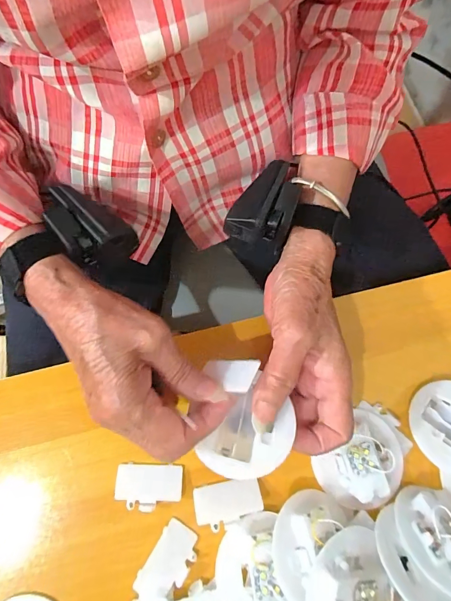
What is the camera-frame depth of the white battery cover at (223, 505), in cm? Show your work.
Edge pixels: (194, 512), (261, 496)
Actual size across the line of sight ≈ 4.9 cm
Size in pixels = √((261 − 194)² + (512 − 496)²) = 69 px
Focal length ≈ 360 px
Distance from the camera = focal length × actual size / size in pixels = 360 × 4.9 / 69 = 25.6 cm
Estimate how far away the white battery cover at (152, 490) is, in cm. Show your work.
Edge pixels: (114, 487), (182, 487)
Actual size across the line of sight ≈ 5.0 cm
Size in pixels = 182 − 114 = 68 px
Distance from the camera = focal length × actual size / size in pixels = 360 × 5.0 / 68 = 26.5 cm
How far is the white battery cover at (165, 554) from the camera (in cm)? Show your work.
Edge pixels: (183, 523), (139, 597)
Actual size across the line of sight ≈ 6.0 cm
Size in pixels = √((183 − 139)² + (597 − 523)²) = 86 px
Distance from the camera = focal length × actual size / size in pixels = 360 × 6.0 / 86 = 25.1 cm
